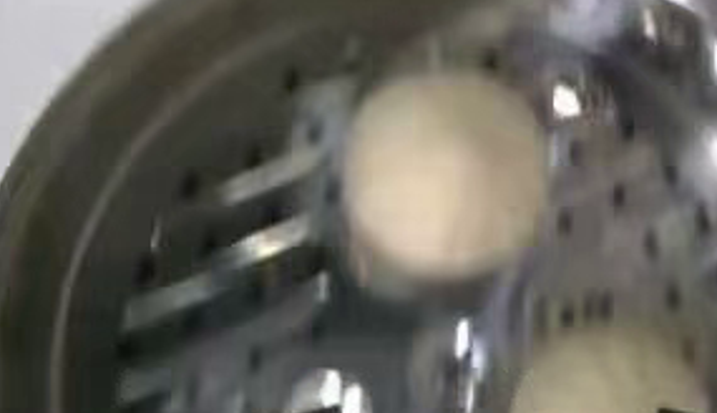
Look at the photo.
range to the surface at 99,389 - 30.2 centimeters.
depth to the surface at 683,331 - 29.8 centimeters.
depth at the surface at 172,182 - 31.3 centimeters.
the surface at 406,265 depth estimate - 29.2 centimeters.
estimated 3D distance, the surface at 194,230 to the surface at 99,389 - 6.4 centimeters.
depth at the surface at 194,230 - 31.2 centimeters.
